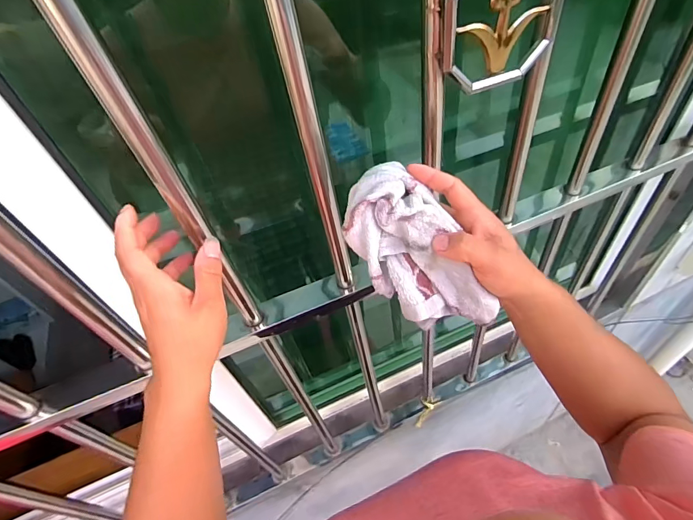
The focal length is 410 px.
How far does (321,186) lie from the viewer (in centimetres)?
39.5

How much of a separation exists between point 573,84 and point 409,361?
0.707m

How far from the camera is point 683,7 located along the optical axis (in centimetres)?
55.6

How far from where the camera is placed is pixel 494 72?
35.1 centimetres

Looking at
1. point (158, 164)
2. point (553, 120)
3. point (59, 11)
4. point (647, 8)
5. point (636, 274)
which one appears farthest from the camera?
point (636, 274)

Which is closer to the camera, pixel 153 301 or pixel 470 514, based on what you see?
pixel 470 514

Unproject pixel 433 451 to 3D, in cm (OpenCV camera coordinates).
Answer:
(27.2, 57.9, 122.9)

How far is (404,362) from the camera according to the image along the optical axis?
3.352 ft

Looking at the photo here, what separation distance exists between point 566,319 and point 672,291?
110.0 cm

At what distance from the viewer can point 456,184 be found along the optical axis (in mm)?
351

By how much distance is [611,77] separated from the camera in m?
0.429

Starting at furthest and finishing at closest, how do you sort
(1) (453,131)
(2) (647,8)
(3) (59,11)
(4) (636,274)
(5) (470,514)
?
(4) (636,274) → (1) (453,131) → (2) (647,8) → (5) (470,514) → (3) (59,11)

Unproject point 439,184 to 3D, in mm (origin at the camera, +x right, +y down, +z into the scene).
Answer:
(86, -69, 357)

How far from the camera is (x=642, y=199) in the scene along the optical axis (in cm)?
75.7

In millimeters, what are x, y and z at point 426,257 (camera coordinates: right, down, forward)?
(70, -3, 338)

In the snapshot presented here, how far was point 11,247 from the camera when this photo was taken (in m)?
0.339

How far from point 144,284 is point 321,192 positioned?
169 millimetres

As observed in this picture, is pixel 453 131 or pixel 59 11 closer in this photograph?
pixel 59 11

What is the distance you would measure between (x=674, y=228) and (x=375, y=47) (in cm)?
76.5

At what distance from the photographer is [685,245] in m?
0.888

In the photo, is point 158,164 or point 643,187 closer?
point 158,164

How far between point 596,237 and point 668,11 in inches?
20.10

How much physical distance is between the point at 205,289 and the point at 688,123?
0.763 meters
